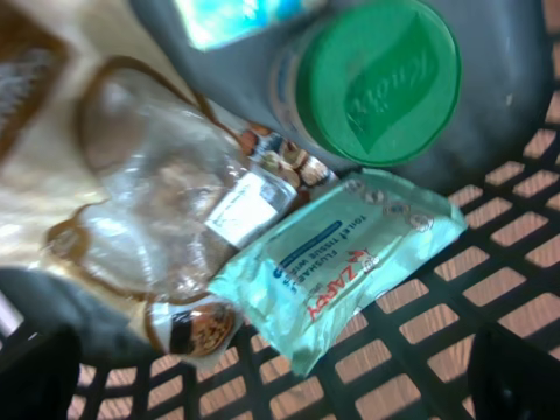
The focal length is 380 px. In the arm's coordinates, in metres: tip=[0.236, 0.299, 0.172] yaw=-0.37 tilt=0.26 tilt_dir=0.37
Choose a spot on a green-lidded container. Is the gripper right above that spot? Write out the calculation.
Green-lidded container: pixel (366, 76)
Spot straight below the gripper: (219, 209)
Error right in the image ≈ 0.055 m
Error up in the image ≈ 0.069 m
Image right, in the arm's axes = (cos(yaw), sin(yaw)) = (cos(-0.37), sin(-0.37)) = (0.932, -0.362)
Image up, in the arm's axes = (-sin(yaw), cos(yaw)) = (0.362, 0.932)
Move = error right · image right + error up · image up = 0.055 · (0.932, -0.362) + 0.069 · (0.362, 0.932) = (0.076, 0.044) m
Goal = tip + move = (0.236, 0.299) + (0.076, 0.044) = (0.312, 0.343) m
Length of the move = √(0.076² + 0.044²) = 0.088 m
Lined up (within 0.02 m)? 0.088 ≥ 0.02, so no
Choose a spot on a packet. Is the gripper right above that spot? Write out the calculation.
Packet: pixel (340, 252)
Spot straight below the gripper: (219, 209)
Error right in the image ≈ 0.058 m
Error up in the image ≈ -0.015 m
Image right, in the arm's axes = (cos(yaw), sin(yaw)) = (cos(-0.37), sin(-0.37)) = (0.932, -0.362)
Image up, in the arm's axes = (-sin(yaw), cos(yaw)) = (0.362, 0.932)
Move = error right · image right + error up · image up = 0.058 · (0.932, -0.362) + (-0.015) · (0.362, 0.932) = (0.049, -0.035) m
Goal = tip + move = (0.236, 0.299) + (0.049, -0.035) = (0.285, 0.264) m
Length of the move = √(0.049² + (-0.035)²) = 0.060 m
Lined up (within 0.02 m)? 0.060 ≥ 0.02, so no
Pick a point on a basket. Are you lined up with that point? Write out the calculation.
Basket: pixel (539, 260)
Spot straight below the gripper: (219, 209)
Error right in the image ≈ 0.147 m
Error up in the image ≈ -0.012 m
Image right, in the arm's axes = (cos(yaw), sin(yaw)) = (cos(-0.37), sin(-0.37)) = (0.932, -0.362)
Image up, in the arm's axes = (-sin(yaw), cos(yaw)) = (0.362, 0.932)
Move = error right · image right + error up · image up = 0.147 · (0.932, -0.362) + (-0.012) · (0.362, 0.932) = (0.133, -0.064) m
Goal = tip + move = (0.236, 0.299) + (0.133, -0.064) = (0.369, 0.235) m
Length of the move = √(0.133² + (-0.064)²) = 0.148 m
Lined up (within 0.02 m)? 0.148 ≥ 0.02, so no
